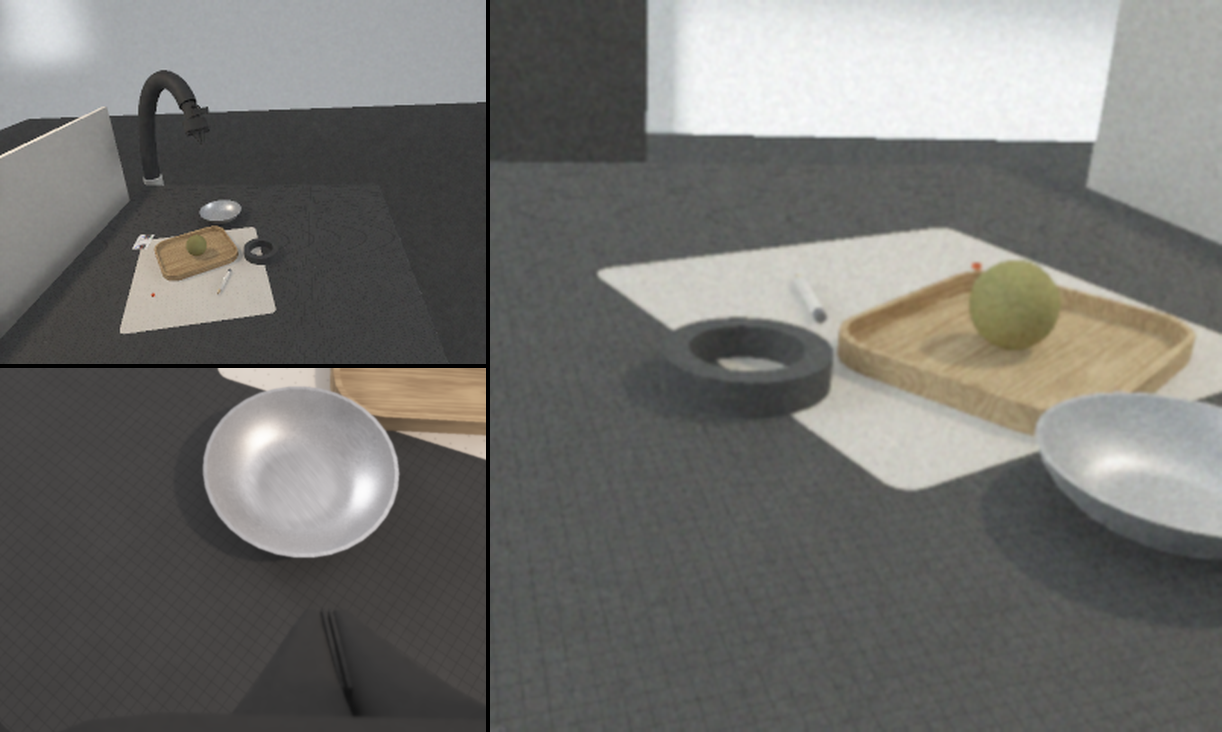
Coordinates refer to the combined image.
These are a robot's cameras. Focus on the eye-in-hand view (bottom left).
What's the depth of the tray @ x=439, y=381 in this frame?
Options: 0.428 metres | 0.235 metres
0.428 metres
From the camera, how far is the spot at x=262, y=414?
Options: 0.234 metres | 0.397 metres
0.397 metres
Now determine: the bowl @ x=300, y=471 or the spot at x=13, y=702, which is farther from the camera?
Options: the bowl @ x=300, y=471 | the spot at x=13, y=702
the bowl @ x=300, y=471
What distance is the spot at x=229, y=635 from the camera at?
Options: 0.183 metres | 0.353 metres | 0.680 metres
0.353 metres
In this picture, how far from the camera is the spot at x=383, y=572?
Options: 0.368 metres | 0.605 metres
0.368 metres
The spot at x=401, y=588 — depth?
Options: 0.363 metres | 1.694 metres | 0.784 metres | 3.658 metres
0.363 metres
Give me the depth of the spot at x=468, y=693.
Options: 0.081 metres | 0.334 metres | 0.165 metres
0.334 metres
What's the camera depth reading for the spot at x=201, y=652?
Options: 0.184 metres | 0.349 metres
0.349 metres
